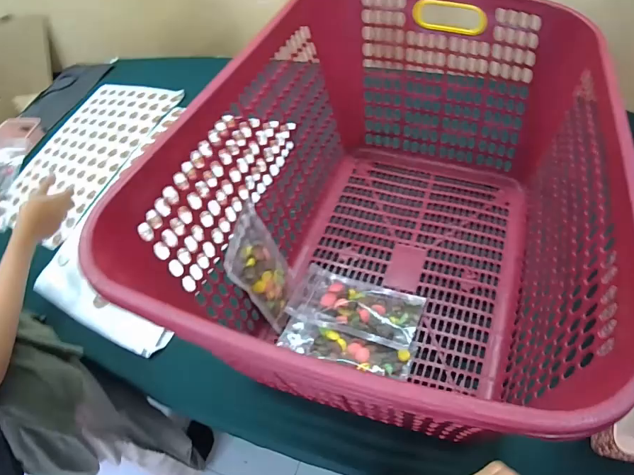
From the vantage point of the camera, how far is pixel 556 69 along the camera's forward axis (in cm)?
50.2

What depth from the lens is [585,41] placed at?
16.75 inches

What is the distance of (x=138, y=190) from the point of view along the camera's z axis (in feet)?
1.185

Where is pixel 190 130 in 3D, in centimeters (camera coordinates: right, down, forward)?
(-12.5, -10.5, 40.8)

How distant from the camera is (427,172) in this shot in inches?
27.88

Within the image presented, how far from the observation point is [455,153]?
69.9 cm

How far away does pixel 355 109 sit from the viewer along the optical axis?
0.698 metres

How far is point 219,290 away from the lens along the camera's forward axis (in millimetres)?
486

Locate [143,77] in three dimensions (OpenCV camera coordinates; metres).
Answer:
(-0.465, -0.428, 1.039)

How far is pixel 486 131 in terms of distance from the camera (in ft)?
2.099

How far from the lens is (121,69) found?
1093 millimetres

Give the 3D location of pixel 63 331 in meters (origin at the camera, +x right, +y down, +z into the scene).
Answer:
(-0.428, 0.154, 0.632)
